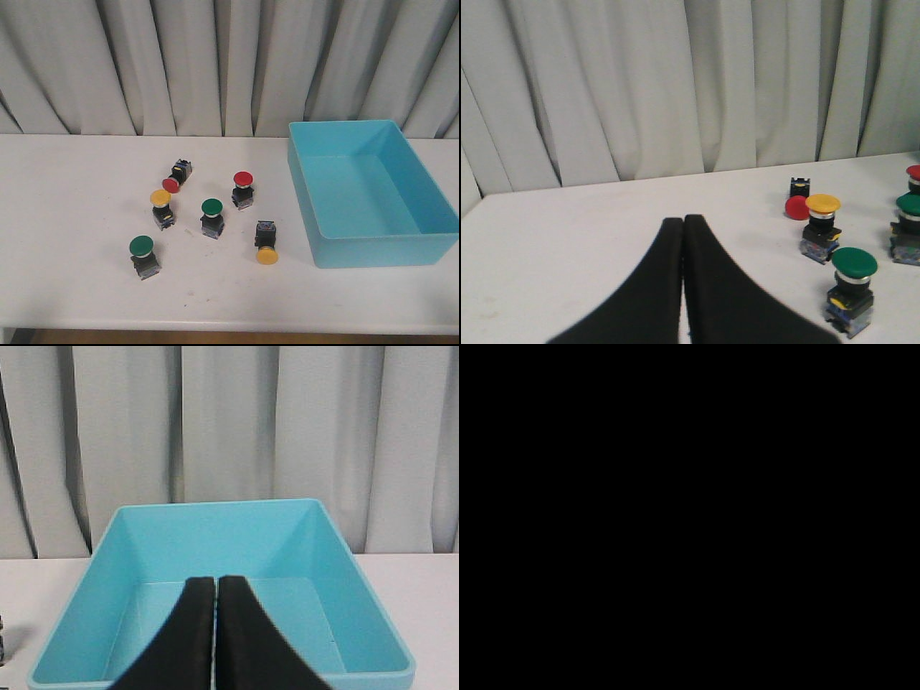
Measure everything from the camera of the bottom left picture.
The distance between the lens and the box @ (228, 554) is 0.612 meters.
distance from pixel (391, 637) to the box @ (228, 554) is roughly 0.282 meters
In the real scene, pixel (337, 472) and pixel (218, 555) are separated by 0.182 meters, point to point.
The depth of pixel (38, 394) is 0.597 meters.
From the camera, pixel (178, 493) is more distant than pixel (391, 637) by 0.319 meters.
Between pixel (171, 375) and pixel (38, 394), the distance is 0.158 meters.
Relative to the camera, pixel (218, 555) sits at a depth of 0.613 meters.
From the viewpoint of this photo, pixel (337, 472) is 0.644 meters away.
